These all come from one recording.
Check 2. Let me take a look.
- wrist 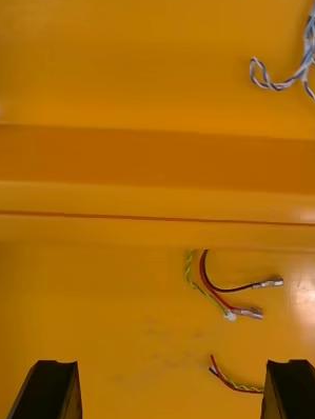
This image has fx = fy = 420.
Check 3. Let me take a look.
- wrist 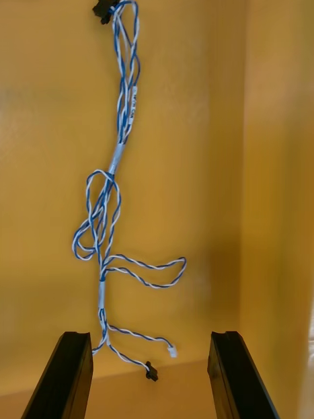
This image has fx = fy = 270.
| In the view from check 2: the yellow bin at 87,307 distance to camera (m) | 0.30 |
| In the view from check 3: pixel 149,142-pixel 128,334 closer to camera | pixel 149,142 |
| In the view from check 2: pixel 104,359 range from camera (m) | 0.32 |
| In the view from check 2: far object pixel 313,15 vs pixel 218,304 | pixel 218,304 |
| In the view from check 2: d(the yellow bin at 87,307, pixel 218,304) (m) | 0.09 |
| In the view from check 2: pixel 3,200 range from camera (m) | 0.19 |
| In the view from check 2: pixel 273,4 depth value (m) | 0.20 |
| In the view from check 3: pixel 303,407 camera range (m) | 0.14 |
